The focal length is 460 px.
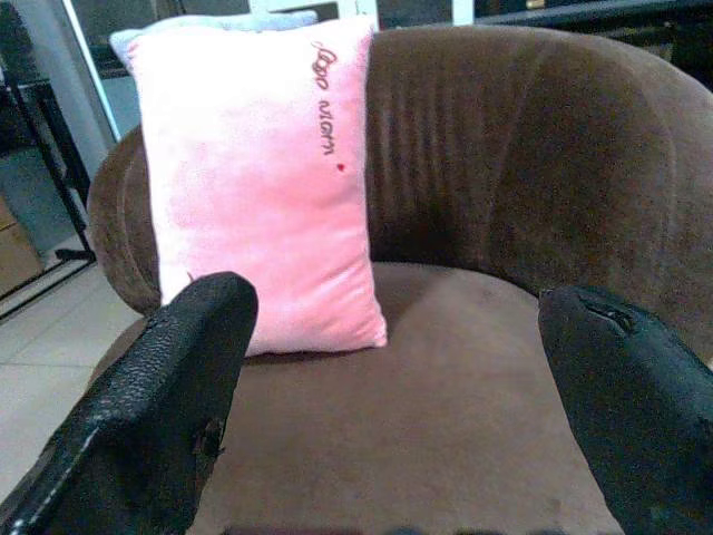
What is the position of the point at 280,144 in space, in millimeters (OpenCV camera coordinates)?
(-87, -129, 479)

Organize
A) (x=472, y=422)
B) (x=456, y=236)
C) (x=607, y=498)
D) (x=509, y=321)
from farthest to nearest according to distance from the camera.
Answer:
(x=456, y=236) → (x=509, y=321) → (x=472, y=422) → (x=607, y=498)

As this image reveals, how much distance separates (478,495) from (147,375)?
39.0cm

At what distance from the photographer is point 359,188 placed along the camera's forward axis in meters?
0.520

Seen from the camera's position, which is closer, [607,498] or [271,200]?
[607,498]

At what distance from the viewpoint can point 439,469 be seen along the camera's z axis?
40.3 cm

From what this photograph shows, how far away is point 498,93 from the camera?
2.128 feet

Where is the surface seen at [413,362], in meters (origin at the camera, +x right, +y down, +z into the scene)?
(0.059, 0.110, 0.517)

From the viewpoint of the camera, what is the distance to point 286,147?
0.480m

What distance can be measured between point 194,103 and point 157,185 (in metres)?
0.100

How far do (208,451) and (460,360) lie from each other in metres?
0.468

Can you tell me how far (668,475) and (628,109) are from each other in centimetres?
55.3

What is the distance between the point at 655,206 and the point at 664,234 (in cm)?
3.0

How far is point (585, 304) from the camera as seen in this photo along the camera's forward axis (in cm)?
8.5

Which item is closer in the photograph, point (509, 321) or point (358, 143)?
point (358, 143)

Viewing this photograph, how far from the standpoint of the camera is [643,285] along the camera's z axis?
463mm

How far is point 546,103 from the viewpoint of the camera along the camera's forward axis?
0.597m

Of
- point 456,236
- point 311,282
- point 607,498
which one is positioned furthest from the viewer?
point 456,236

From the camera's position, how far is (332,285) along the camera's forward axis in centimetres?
50.8

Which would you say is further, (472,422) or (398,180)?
(398,180)

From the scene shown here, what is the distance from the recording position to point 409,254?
0.762 m

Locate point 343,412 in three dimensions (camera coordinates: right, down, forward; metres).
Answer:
(-0.019, 0.150, 0.462)

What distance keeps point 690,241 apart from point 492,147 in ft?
0.966
